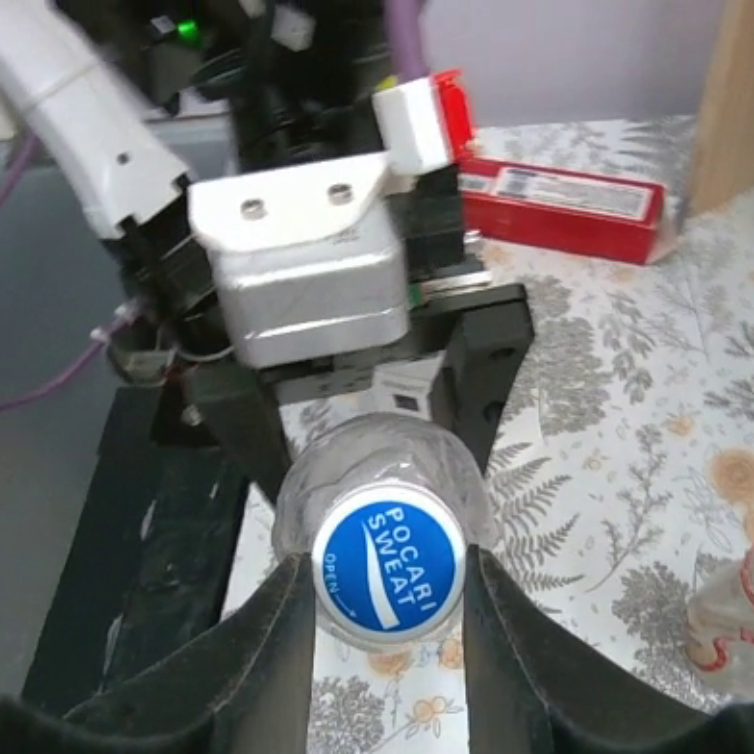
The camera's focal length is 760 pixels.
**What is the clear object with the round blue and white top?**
It is a plastic drink bottle seen from its cap end.

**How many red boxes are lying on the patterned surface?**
One red box

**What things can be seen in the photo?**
Robot grippers, bottles, a red box, a patterned table covering, purple cables

